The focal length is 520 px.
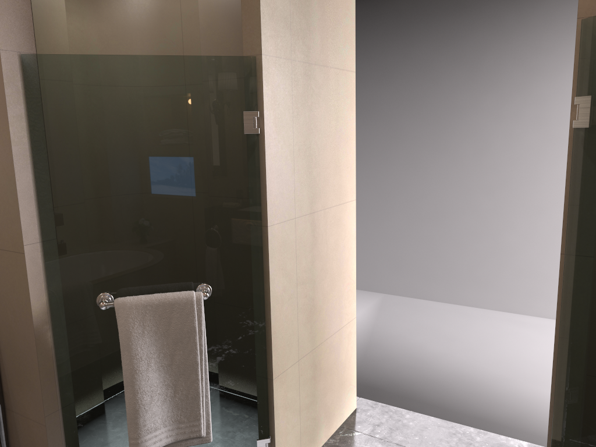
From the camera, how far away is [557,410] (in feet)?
12.4

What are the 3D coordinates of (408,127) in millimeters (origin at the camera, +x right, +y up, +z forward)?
(952, 822, 4434)

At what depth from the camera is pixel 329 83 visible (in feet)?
7.59

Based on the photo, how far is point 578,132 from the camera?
13.4 ft

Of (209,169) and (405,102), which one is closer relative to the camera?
(405,102)

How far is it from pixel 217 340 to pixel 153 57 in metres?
2.88

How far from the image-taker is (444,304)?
4.50m

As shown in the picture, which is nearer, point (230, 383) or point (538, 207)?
point (538, 207)

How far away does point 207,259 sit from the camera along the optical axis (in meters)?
5.18

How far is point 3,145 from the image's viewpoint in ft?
5.60

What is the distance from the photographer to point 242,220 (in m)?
5.24

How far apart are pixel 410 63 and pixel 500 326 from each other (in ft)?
7.39

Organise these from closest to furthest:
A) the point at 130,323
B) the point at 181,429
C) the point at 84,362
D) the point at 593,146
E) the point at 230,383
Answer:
the point at 130,323 → the point at 181,429 → the point at 593,146 → the point at 84,362 → the point at 230,383

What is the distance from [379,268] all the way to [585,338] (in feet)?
5.72

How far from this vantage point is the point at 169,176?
17.0 feet

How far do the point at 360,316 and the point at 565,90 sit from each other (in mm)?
2313

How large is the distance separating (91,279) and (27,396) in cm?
275

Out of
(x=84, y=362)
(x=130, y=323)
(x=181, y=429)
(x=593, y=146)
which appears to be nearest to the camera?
(x=130, y=323)

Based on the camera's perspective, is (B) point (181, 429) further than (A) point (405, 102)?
No

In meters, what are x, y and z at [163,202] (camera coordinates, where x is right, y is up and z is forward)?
(-1.33, 0.20, 5.11)

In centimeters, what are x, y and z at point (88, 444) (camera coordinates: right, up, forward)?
(-165, -175, 408)

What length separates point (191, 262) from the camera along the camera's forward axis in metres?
5.13

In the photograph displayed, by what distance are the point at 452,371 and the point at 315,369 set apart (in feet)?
4.19
